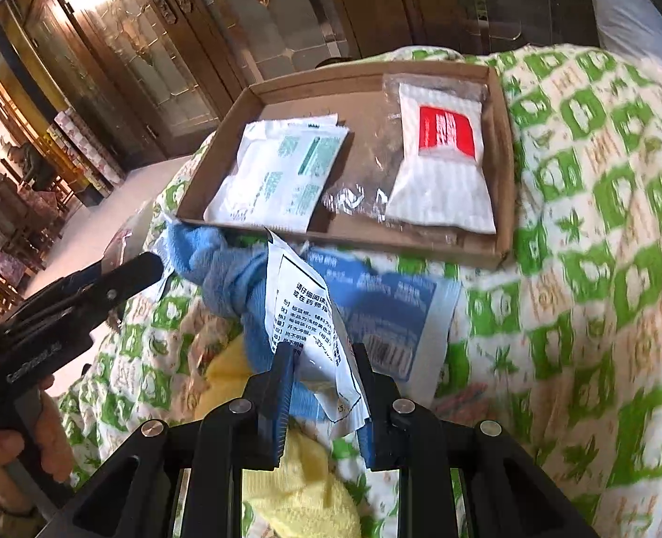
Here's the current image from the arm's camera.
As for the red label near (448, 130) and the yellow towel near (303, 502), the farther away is the red label.
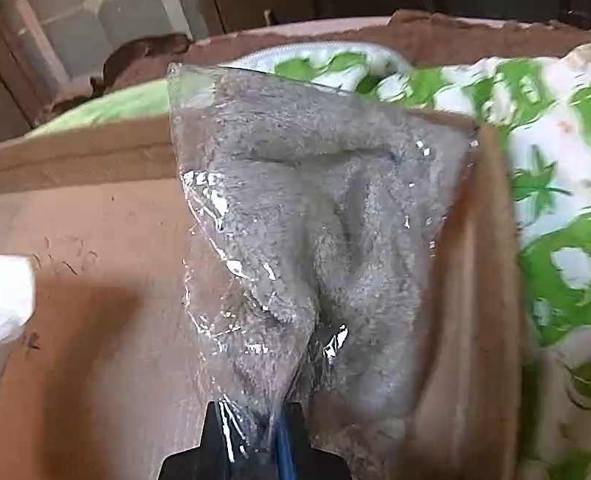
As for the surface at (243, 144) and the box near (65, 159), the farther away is the box near (65, 159).
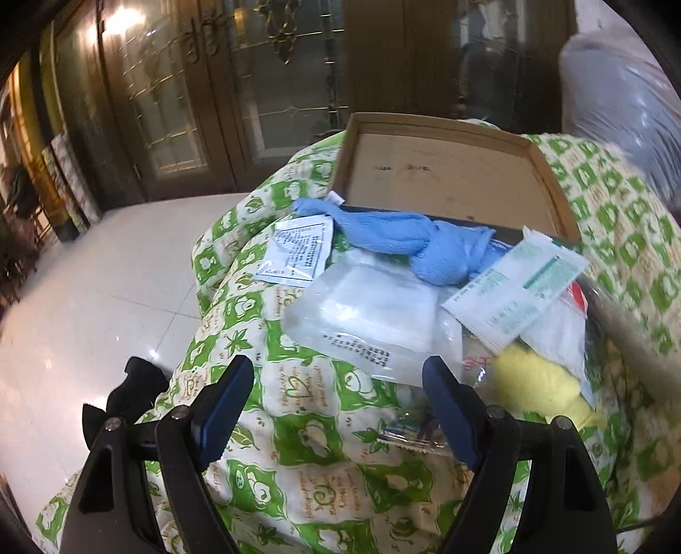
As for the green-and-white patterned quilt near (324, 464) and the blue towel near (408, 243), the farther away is the blue towel.
